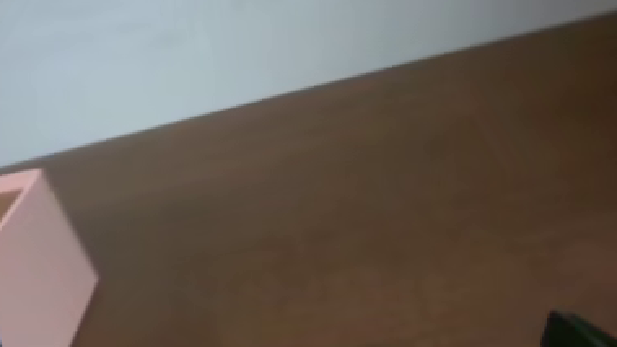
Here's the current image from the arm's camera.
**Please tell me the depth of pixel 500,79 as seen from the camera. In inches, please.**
21.6

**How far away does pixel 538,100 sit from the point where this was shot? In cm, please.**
49.7

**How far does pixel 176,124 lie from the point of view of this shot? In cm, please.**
61.2

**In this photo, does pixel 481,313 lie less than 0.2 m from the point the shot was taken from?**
No.

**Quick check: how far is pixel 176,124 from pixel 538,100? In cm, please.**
38.1

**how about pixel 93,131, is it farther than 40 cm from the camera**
Yes.

